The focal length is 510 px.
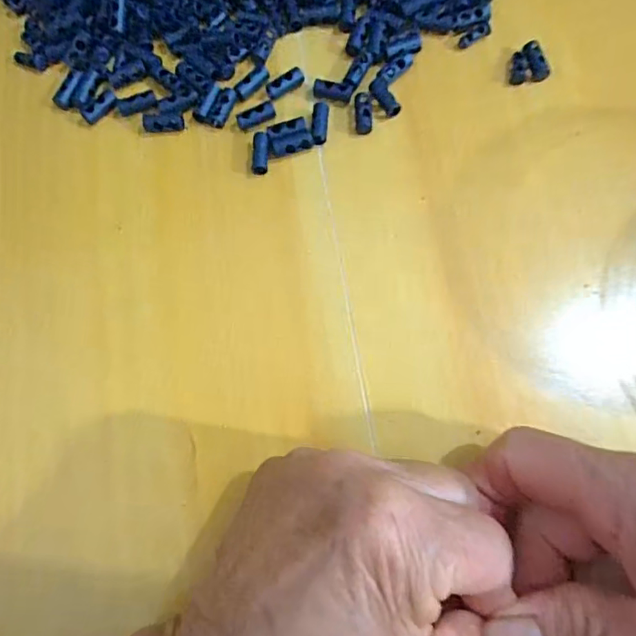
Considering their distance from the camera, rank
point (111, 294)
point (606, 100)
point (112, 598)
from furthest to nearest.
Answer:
point (606, 100)
point (111, 294)
point (112, 598)

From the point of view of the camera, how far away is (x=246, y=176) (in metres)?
0.234

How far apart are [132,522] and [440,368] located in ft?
0.441

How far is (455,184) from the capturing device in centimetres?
23.0

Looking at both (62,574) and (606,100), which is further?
(606,100)

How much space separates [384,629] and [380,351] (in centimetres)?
10.6

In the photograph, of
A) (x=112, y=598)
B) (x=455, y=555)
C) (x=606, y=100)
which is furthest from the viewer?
(x=606, y=100)

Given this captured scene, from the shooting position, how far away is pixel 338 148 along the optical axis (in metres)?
0.236

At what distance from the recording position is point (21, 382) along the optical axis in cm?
21.4

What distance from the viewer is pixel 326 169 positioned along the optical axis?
0.233m

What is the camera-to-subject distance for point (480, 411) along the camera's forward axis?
0.663ft

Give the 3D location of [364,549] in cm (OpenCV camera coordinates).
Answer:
(1.1, 5.7, 12.5)

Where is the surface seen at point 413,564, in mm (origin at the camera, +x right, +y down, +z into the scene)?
(24, 61, 126)

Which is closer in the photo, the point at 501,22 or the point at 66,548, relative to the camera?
the point at 66,548

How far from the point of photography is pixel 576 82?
0.242m

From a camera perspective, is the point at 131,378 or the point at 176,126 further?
the point at 176,126

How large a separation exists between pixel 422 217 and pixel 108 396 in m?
0.153

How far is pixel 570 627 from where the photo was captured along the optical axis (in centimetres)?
14.9

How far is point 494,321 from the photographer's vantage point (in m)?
0.212

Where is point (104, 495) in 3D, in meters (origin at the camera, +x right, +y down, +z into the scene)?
(-0.083, 0.069, 0.199)

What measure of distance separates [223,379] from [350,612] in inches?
4.18

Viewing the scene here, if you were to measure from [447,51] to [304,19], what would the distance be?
0.237ft

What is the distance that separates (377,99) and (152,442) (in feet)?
0.597
